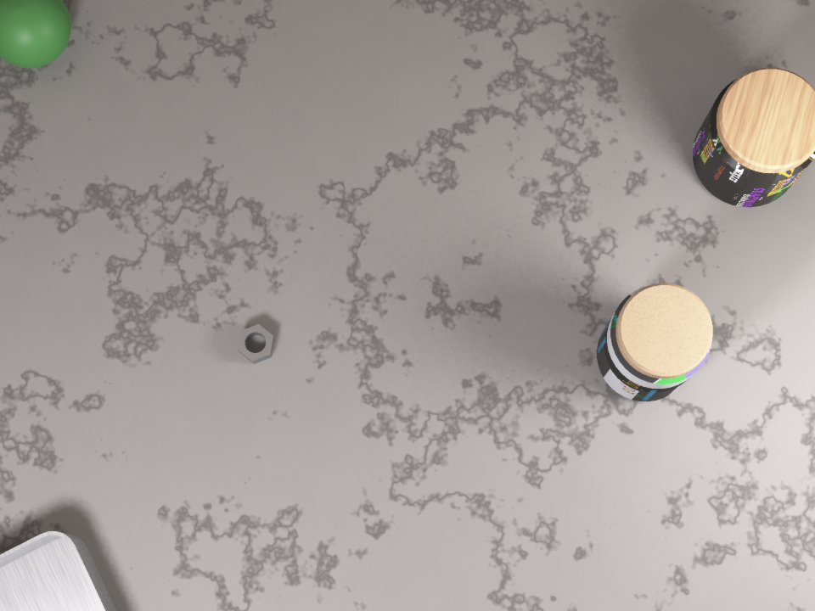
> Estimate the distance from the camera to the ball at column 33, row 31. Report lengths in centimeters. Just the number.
119.4
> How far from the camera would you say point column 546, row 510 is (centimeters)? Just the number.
117.7
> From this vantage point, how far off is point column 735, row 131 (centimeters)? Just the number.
112.8
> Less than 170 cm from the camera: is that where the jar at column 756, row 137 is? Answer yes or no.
yes
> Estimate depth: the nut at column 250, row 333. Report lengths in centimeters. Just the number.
119.5
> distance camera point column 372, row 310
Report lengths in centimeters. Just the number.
120.9
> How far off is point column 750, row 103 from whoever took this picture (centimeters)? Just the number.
113.2
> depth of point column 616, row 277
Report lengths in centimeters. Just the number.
121.2
